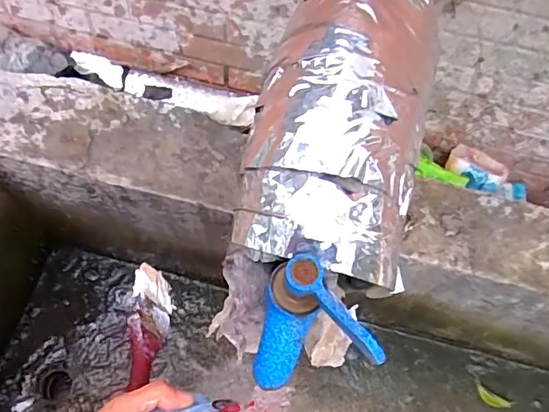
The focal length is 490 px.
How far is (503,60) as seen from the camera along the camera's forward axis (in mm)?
667

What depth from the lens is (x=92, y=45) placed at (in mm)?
818

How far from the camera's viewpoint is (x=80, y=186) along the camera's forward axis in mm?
603

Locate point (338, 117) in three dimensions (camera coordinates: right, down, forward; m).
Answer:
(0.031, -0.042, 0.234)

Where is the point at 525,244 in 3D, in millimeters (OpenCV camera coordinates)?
(293, 45, 574)

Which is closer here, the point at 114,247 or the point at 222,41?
the point at 222,41

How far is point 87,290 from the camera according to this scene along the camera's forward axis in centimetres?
82.8

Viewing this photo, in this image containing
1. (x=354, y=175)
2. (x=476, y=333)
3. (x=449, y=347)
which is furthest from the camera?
(x=449, y=347)

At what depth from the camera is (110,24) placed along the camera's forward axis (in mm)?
771

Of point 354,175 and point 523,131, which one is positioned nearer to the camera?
point 354,175

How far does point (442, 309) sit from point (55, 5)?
0.738 metres

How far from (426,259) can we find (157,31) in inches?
20.78

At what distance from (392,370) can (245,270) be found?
0.622 meters

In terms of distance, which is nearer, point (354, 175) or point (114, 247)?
point (354, 175)

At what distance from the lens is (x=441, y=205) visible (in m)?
0.587

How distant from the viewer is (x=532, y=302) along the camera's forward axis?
57.7 centimetres

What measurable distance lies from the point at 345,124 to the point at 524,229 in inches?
17.41

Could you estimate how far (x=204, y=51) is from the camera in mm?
767

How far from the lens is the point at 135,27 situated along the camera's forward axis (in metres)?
0.767

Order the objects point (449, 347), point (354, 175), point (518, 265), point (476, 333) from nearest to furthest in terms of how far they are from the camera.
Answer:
1. point (354, 175)
2. point (518, 265)
3. point (476, 333)
4. point (449, 347)

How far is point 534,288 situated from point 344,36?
44.0 centimetres

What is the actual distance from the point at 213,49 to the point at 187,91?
0.091 m

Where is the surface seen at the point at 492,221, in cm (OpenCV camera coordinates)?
(25.8, 1.8, 58.3)
